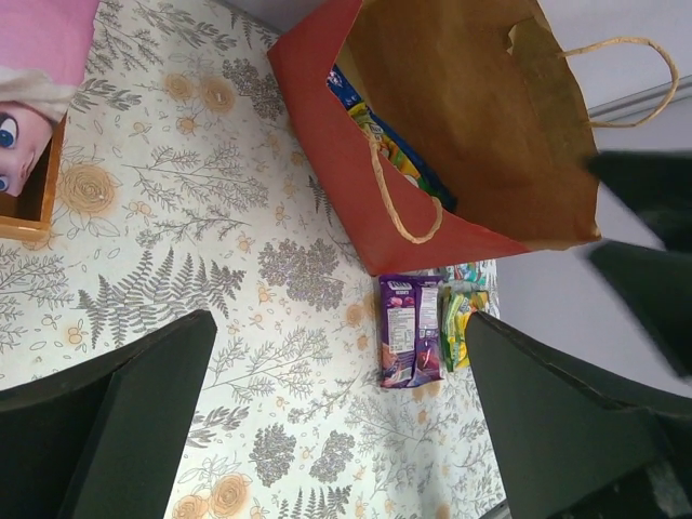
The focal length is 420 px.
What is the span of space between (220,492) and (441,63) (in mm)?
500

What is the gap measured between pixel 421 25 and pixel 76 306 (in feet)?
1.400

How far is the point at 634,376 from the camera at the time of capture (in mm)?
744

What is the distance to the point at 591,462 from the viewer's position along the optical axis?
7.5 cm

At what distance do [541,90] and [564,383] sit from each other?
0.410 meters

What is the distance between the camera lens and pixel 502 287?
901 millimetres

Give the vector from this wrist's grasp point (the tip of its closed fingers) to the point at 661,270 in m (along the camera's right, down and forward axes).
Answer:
(0.143, -0.016, 0.036)

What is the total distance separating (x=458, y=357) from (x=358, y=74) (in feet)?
1.492

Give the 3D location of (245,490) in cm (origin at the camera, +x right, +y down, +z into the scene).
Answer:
(-10.4, 22.8, 42.3)

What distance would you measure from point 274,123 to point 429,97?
0.188 m

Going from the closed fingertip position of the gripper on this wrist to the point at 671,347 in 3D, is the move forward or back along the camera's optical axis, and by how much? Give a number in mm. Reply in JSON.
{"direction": "forward", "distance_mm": 46}

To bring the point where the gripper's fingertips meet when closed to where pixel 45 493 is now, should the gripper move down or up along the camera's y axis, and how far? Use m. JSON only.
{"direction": "down", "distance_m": 0.019}

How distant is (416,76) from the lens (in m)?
0.491

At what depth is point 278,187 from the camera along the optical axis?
493mm

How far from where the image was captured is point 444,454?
66.8 cm

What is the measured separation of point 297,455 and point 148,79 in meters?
0.421

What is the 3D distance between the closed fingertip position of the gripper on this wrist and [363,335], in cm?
42.5

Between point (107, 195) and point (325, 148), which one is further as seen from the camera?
point (325, 148)

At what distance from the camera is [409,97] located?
523 millimetres

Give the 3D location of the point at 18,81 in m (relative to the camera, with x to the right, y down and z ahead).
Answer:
(-0.204, -0.114, 0.257)

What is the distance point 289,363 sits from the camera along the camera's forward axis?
18.78 inches

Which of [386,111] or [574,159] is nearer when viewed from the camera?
[574,159]

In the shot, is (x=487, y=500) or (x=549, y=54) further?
(x=487, y=500)

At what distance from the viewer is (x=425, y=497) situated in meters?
0.621

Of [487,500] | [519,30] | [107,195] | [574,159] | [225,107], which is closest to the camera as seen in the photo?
[107,195]

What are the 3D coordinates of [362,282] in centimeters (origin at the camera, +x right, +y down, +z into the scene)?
(1.9, 2.4, 57.6)

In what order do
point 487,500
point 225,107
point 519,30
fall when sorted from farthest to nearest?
1. point 487,500
2. point 225,107
3. point 519,30
